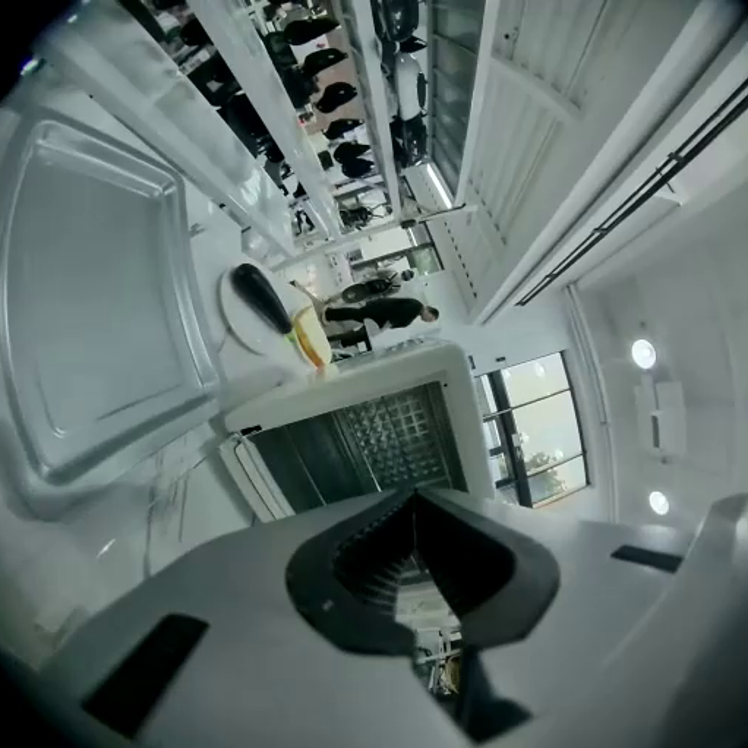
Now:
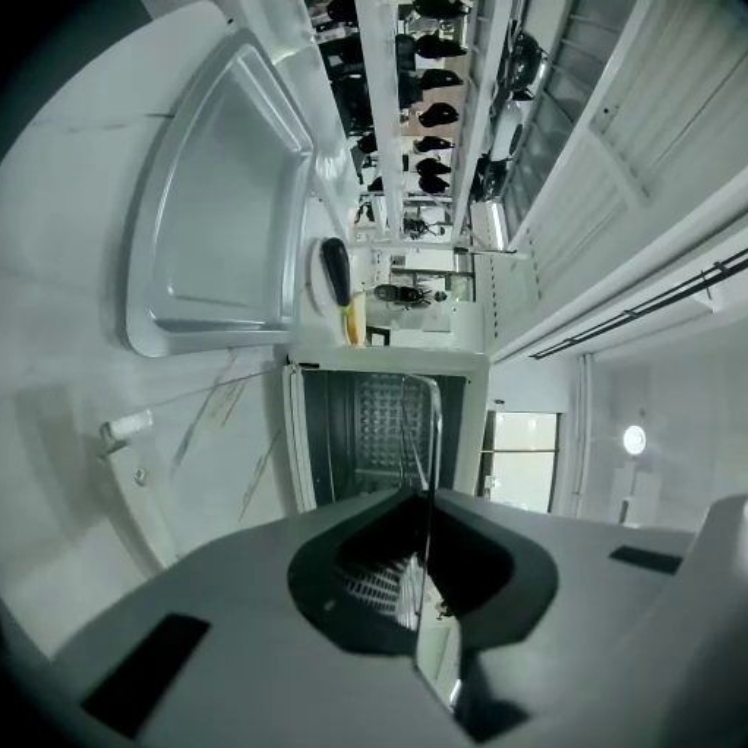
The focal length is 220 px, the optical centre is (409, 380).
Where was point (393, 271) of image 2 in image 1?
[353, 268]
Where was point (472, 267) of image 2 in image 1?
[428, 235]
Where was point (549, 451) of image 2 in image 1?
[564, 391]
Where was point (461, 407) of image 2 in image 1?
[445, 419]
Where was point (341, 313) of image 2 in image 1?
[290, 341]
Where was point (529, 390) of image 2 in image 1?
[525, 337]
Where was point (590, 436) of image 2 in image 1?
[599, 363]
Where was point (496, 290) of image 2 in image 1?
[460, 251]
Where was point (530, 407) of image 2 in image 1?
[532, 354]
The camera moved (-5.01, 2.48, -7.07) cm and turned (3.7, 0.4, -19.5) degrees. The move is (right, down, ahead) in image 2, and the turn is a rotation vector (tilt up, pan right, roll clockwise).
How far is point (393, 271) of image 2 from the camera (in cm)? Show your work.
Same point in image 1: (353, 268)
Lens distortion: too large to triangulate
Depth ~ 517.1 cm
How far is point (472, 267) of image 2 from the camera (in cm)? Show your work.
Same point in image 1: (428, 235)
Lens distortion: too large to triangulate
Depth ~ 512.0 cm
